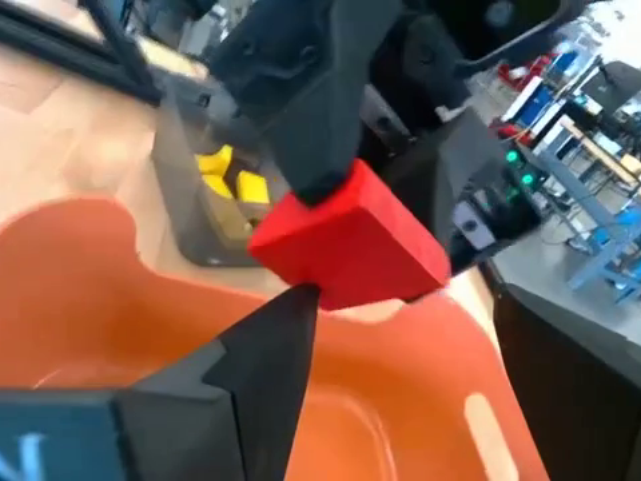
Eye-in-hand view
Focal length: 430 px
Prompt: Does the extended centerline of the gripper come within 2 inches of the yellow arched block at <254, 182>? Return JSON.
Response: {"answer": false}

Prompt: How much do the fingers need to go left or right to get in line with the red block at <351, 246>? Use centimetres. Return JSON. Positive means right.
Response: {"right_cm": -1.2}

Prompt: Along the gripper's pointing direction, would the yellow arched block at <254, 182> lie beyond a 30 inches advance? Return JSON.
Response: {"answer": false}

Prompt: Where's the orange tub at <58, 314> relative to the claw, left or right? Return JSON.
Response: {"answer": "left"}

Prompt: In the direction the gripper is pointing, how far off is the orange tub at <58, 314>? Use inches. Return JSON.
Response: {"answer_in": 3.7}

